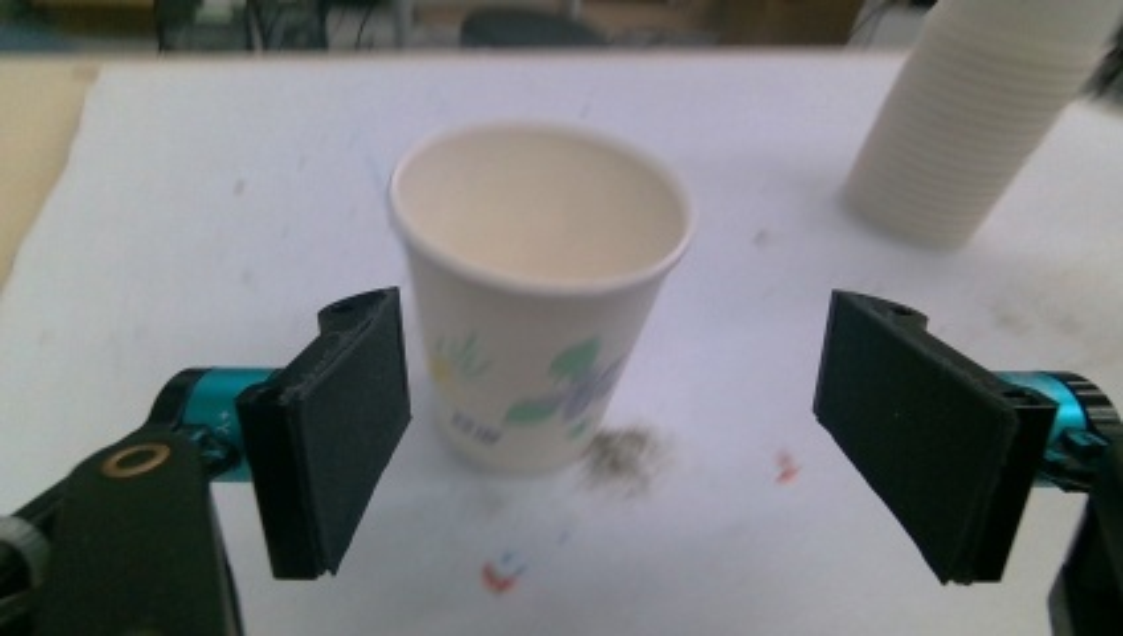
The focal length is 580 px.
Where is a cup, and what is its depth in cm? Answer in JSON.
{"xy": [544, 290], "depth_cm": 11.1}
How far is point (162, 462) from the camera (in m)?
0.062
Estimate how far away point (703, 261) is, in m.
0.267
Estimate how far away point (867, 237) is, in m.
0.304
